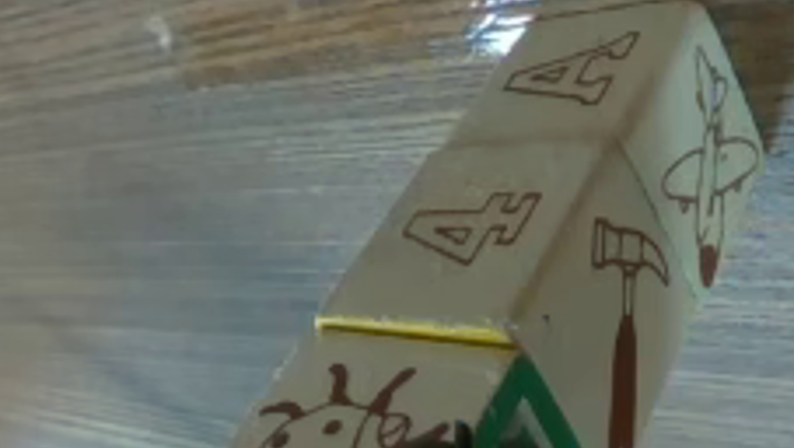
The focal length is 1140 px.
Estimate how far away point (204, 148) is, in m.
0.240
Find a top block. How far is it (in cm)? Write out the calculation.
Pixel: (613, 75)
Edges: (518, 42), (752, 175)
Span in the image = √((752 - 518)² + (175 - 42)²) = 269 px
Actual span ≈ 3.8 cm
Distance = focal length × actual span / span in the image = 1140 × 3.8 / 269 = 16.1 cm
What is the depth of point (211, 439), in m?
0.350
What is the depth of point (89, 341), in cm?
34.5
